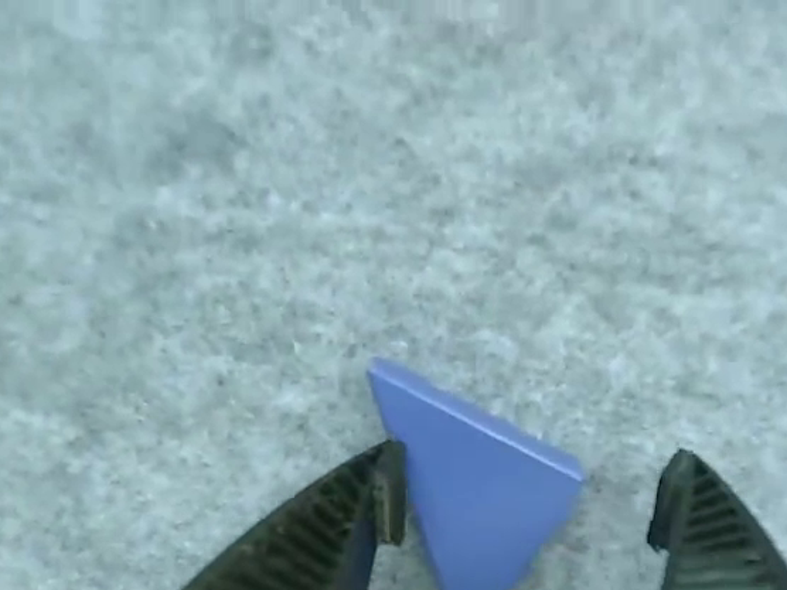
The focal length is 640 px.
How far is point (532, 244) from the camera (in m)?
0.121
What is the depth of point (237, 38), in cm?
11.1
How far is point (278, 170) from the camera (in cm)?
11.7
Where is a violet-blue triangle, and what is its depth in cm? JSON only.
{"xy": [473, 495], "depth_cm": 11.9}
